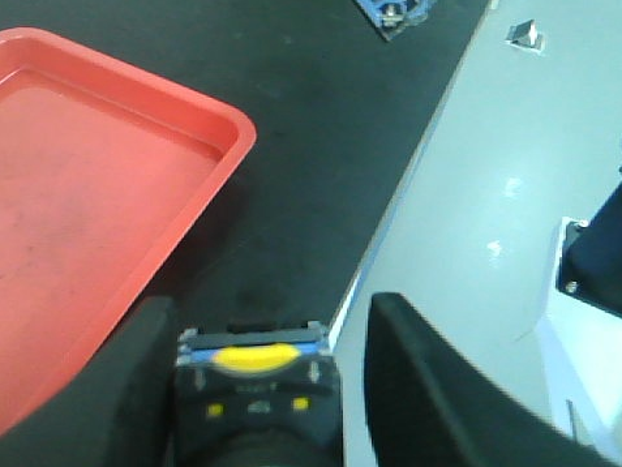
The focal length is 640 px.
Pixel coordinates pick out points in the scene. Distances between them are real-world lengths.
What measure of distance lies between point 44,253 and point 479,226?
4.181ft

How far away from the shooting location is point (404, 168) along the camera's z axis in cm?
57.1

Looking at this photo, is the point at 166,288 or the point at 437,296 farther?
the point at 437,296

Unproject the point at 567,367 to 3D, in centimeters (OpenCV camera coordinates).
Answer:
(19.2, 9.9, 50.6)

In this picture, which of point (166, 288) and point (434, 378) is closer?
point (434, 378)

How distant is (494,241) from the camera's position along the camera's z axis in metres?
1.56

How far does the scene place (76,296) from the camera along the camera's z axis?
0.44m

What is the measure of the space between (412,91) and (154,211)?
295 millimetres

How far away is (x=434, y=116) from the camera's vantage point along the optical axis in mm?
630

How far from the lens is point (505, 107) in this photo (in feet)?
6.26

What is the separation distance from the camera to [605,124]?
1.93m

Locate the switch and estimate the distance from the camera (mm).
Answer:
(254, 382), 110 mm

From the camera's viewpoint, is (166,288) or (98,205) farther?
(98,205)

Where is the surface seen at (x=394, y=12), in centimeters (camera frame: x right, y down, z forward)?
(2.9, -7.6, 21.8)

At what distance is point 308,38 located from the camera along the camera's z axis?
691 mm

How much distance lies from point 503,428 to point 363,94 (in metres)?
0.57

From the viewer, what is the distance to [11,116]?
53.6 centimetres

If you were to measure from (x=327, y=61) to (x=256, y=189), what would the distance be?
0.652 ft
